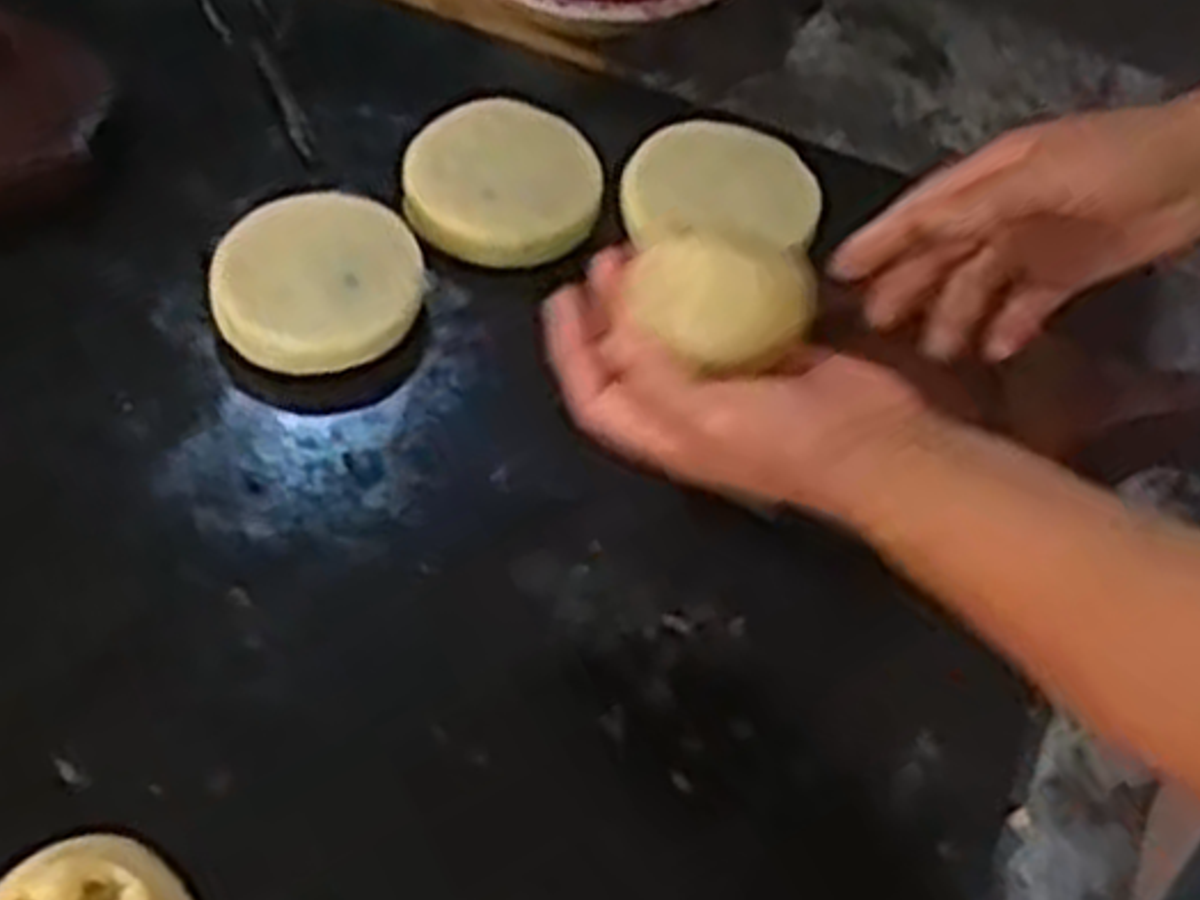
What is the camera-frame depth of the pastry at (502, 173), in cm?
88.9
